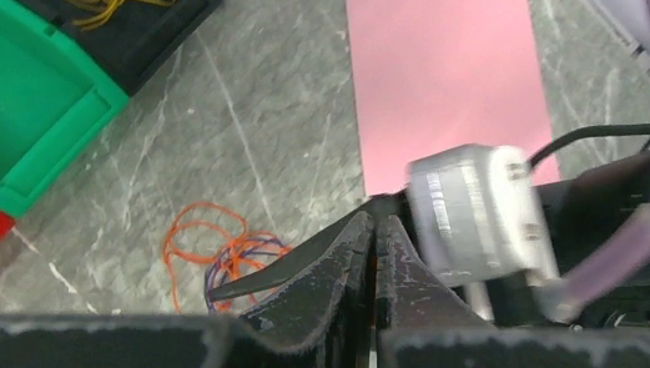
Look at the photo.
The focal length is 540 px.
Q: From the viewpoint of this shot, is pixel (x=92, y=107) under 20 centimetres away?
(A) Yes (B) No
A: B
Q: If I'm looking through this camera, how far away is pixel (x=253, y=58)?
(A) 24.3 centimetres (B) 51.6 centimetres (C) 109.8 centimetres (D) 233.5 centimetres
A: B
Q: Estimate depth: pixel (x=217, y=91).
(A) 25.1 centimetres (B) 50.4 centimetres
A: B
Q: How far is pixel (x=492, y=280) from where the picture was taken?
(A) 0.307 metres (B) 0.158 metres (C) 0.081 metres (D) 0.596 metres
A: B
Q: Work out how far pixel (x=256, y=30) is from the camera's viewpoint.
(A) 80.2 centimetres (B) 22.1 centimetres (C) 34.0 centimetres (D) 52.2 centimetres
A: D
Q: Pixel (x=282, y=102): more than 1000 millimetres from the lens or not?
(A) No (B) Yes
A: A
